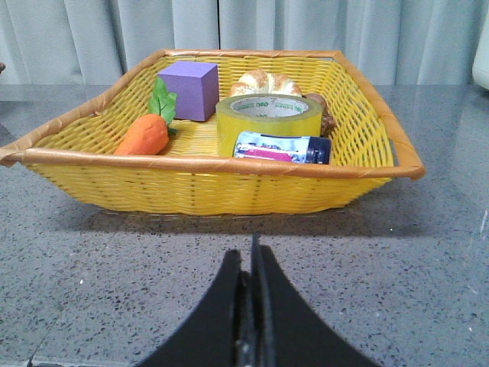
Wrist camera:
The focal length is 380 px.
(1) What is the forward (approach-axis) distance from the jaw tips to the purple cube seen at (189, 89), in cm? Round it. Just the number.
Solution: 38
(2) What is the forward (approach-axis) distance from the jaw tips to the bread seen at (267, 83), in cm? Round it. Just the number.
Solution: 40
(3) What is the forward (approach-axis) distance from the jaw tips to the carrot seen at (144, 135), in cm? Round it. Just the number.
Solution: 27
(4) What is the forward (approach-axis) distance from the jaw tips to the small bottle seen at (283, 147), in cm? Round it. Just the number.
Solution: 19
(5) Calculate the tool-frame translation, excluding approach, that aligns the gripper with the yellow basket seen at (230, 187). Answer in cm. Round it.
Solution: left: 1 / down: 3
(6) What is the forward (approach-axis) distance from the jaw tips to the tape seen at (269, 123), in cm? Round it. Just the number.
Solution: 24
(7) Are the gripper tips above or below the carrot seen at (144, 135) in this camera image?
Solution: below
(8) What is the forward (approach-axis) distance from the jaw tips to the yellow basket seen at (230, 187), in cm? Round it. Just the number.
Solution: 15
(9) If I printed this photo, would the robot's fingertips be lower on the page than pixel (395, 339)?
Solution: no
